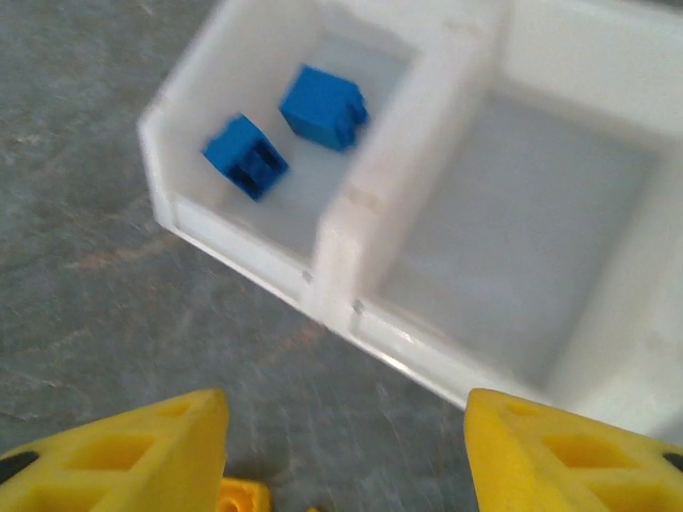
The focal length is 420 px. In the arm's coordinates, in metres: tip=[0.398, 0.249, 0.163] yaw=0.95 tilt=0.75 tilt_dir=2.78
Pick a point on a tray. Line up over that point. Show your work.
Tray: pixel (339, 219)
Spot straight below the gripper: (408, 383)
Gap right in the image ≈ -0.017 m
Gap up in the image ≈ 0.068 m
Image right, in the arm's axes = (cos(yaw), sin(yaw)) = (cos(0.95), sin(0.95)) = (0.582, 0.813)
Image up, in the arm's axes = (-sin(yaw), cos(yaw)) = (-0.813, 0.582)
Move = gap right × image right + gap up × image up = -0.017 × (0.582, 0.813) + 0.068 × (-0.813, 0.582) = (-0.065, 0.026) m
Goal = tip + move = (0.398, 0.249) + (-0.065, 0.026) = (0.333, 0.275) m
Length of the move = √((-0.065)² + 0.026²) = 0.070 m
Lined up before the move (within 0.02 m)? 0.070 ≥ 0.02, so no
